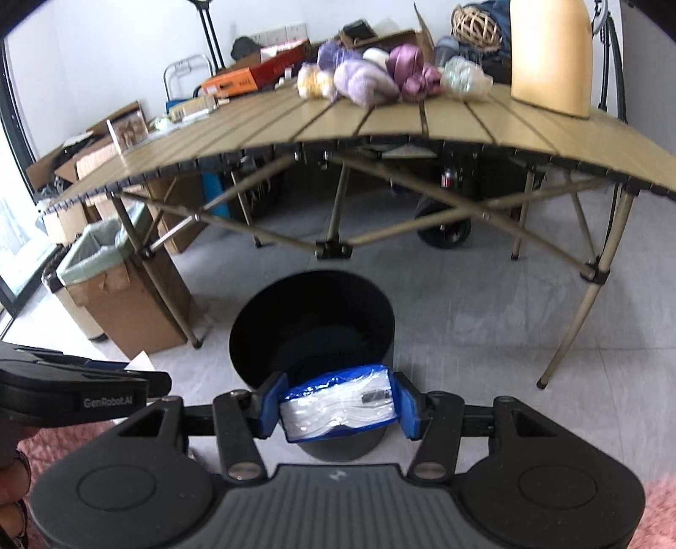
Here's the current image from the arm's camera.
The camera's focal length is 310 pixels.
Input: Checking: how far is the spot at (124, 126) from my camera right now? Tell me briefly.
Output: About 49.6 cm.
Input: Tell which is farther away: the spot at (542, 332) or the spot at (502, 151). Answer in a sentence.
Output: I'd go with the spot at (542, 332).
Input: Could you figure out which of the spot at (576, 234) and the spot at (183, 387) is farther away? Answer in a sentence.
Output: The spot at (576, 234) lies farther out.
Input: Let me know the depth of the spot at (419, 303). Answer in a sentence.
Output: Its depth is about 77.4 cm.
